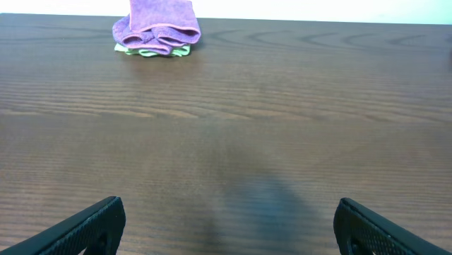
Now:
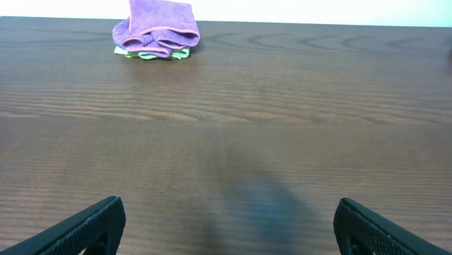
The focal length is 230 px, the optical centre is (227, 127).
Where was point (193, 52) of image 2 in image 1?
[194, 50]
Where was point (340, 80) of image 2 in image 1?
[342, 78]
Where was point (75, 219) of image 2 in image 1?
on the gripper
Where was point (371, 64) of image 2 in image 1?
[373, 61]
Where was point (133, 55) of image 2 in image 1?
[133, 52]
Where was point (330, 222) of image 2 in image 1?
[331, 220]
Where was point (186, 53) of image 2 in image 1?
[186, 50]
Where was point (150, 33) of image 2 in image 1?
[151, 30]
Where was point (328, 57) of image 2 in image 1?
[329, 55]
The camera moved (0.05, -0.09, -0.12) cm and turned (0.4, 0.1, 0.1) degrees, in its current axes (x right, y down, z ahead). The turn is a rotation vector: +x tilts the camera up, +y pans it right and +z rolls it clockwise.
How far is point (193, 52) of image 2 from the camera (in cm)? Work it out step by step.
In image 1: (194, 50)
Lens distortion: small
Without the rotation = (194, 50) rotated by (-0.4, -0.1, -0.1) degrees = (194, 52)
Shift in x = 194 - 193 = 1 px, too small to triangulate
Depth ≈ 44.8 cm
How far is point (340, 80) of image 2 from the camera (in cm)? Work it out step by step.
In image 1: (342, 78)
Lens distortion: small
Without the rotation = (342, 78) rotated by (-0.4, -0.1, -0.1) degrees = (341, 80)
Shift in x = 341 - 340 = 1 px, too small to triangulate
Depth ≈ 39.6 cm
